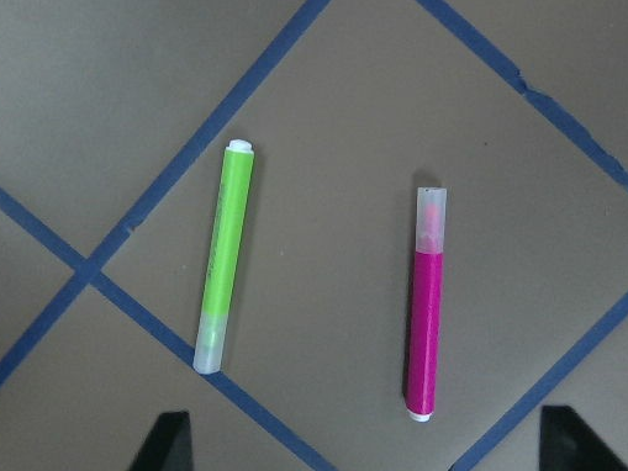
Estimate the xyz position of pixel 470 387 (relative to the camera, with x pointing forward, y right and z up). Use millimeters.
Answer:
(333, 90, -88)

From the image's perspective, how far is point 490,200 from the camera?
315 millimetres

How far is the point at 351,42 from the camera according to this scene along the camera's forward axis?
304mm

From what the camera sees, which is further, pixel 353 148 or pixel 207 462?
pixel 207 462

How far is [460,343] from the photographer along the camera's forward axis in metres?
0.33

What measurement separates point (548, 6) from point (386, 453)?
0.27 meters

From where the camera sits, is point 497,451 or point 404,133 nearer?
point 404,133

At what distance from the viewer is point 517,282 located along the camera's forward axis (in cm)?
32.2

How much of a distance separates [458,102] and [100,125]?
7.76 inches

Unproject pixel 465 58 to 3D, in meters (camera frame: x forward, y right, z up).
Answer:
(0.302, 0.081, 0.094)

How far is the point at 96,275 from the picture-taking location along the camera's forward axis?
1.094ft

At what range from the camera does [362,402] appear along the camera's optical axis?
0.34m

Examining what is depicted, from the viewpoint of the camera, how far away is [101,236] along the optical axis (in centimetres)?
32.9

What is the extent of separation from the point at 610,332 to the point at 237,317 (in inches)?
8.32

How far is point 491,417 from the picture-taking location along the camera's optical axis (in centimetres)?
33.6

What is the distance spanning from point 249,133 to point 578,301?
206 millimetres

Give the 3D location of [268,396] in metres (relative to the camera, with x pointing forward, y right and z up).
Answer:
(0.340, -0.027, -0.094)

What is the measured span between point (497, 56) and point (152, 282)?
22.9 cm

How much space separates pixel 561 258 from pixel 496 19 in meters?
0.14

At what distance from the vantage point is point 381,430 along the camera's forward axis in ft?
1.12

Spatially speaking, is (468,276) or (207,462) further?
(207,462)
